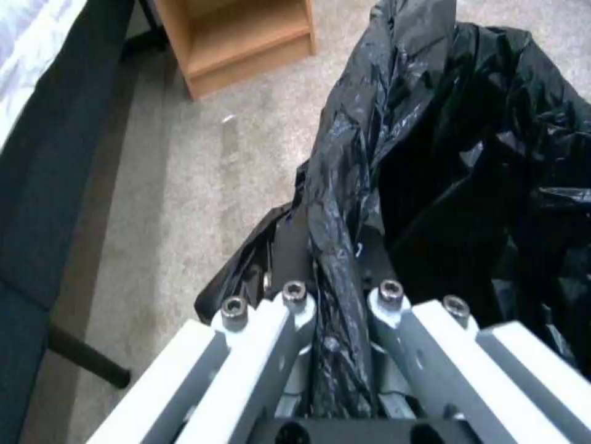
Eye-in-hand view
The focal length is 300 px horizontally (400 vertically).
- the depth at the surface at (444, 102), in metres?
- about 0.161 m
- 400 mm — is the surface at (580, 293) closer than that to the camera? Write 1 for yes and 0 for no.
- 1
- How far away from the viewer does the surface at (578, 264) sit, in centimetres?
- about 17.2 cm
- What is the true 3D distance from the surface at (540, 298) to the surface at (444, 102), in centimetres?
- about 12.1 cm
